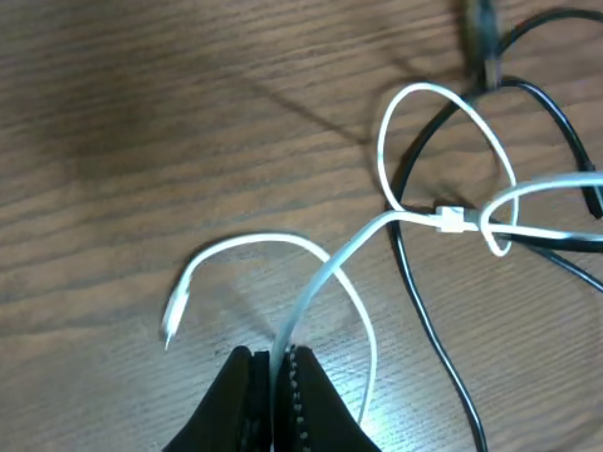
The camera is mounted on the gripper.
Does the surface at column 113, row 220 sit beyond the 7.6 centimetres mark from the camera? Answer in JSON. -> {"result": true}
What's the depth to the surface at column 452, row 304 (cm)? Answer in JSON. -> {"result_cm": 23.0}
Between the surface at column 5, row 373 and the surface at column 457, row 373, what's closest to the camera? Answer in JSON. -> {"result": "surface at column 5, row 373"}
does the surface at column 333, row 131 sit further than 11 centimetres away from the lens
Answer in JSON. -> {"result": true}
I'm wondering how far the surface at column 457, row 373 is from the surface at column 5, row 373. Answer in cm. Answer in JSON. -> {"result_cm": 23.0}
